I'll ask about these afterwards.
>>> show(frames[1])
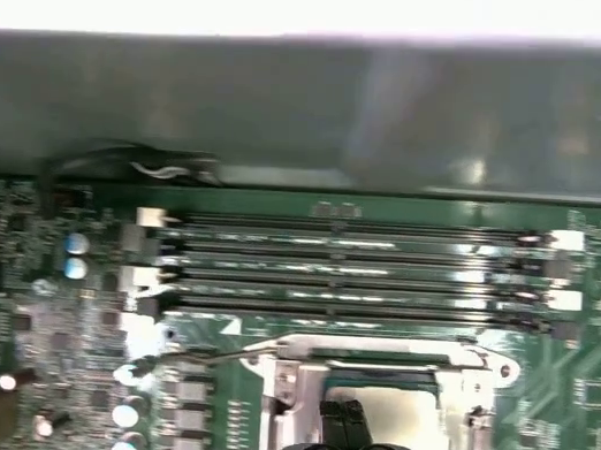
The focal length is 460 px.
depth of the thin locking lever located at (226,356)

It's about 0.170 m away.

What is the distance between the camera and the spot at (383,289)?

0.169 m, roughly.

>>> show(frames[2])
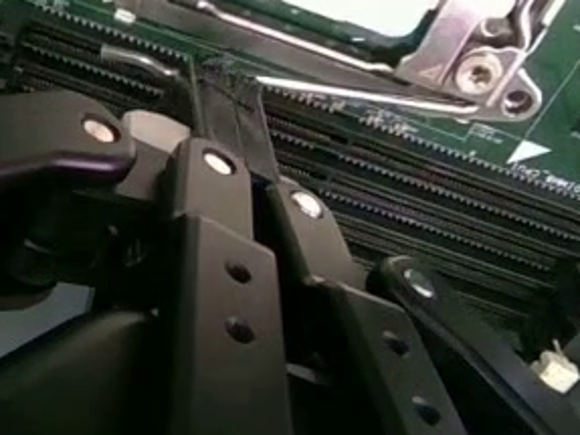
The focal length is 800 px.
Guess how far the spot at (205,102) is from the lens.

I'd estimate 0.142 m.

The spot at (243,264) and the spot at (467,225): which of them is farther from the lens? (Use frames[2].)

The spot at (467,225).

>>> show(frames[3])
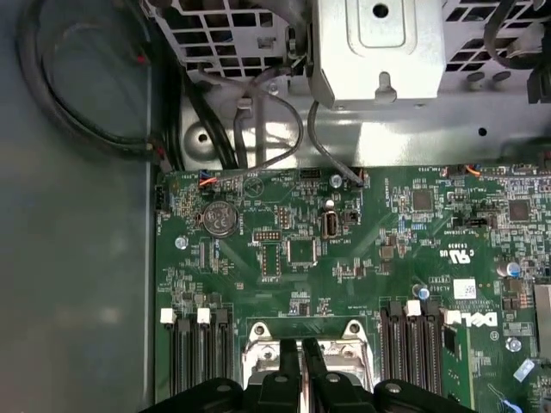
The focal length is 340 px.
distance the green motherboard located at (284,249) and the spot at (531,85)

roughly 0.152 m

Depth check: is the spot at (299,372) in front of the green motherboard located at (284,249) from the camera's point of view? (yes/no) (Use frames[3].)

Yes

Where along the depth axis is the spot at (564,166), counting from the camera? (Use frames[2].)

Somewhere near 0.179 m.

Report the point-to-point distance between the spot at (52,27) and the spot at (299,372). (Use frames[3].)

It comes to 0.146 m.

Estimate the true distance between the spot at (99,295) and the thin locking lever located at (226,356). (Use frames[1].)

Around 0.054 m.

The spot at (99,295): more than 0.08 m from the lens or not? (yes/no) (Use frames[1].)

Yes

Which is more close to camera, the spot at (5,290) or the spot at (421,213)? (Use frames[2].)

The spot at (5,290) is closer.

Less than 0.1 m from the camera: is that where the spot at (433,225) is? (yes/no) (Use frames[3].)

No

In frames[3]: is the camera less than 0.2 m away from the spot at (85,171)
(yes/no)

Yes

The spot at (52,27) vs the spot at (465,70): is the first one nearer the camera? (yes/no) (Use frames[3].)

Yes

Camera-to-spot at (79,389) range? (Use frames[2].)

About 0.076 m from the camera.

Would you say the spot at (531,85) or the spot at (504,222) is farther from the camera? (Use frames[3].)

It's the spot at (504,222).

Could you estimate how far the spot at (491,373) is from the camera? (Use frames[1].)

It's roughly 0.163 m from the lens.

